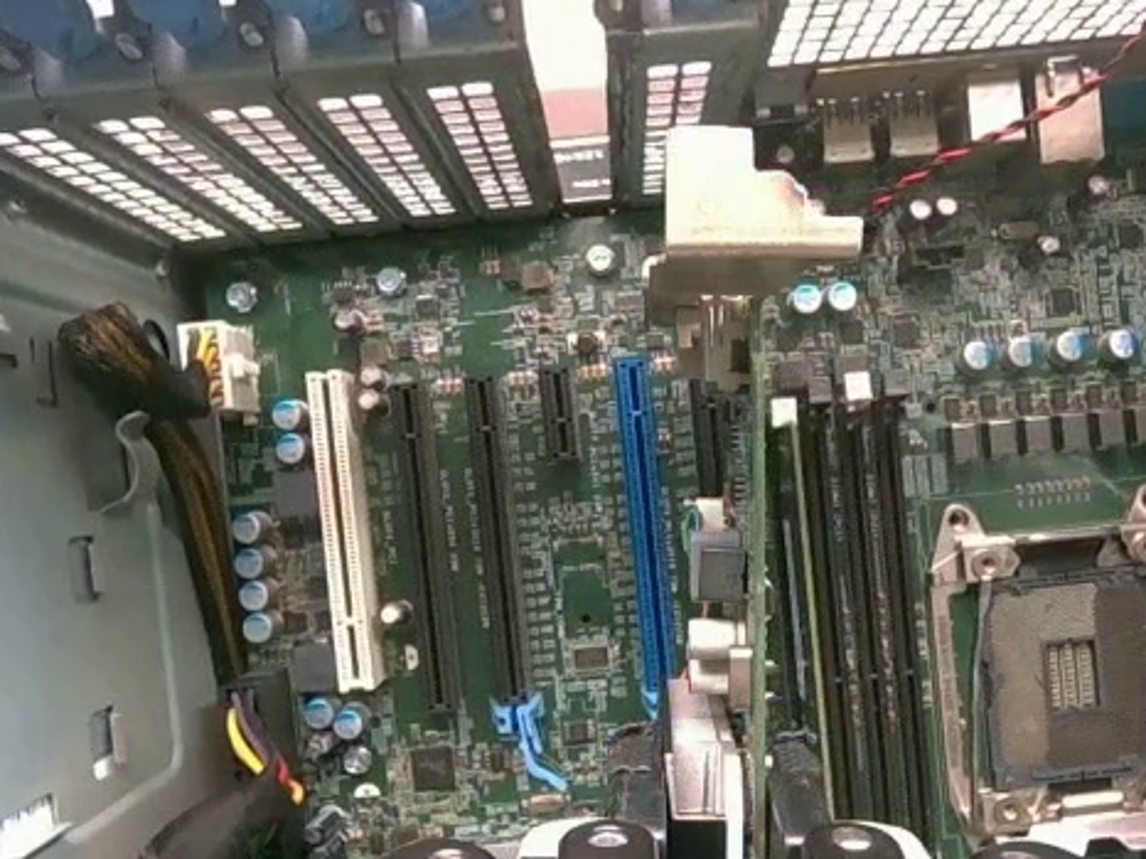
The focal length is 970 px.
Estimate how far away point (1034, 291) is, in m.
0.273
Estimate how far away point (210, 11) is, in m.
0.154
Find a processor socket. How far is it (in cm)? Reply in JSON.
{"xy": [1073, 673], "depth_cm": 27.3}
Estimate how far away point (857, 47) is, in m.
0.228
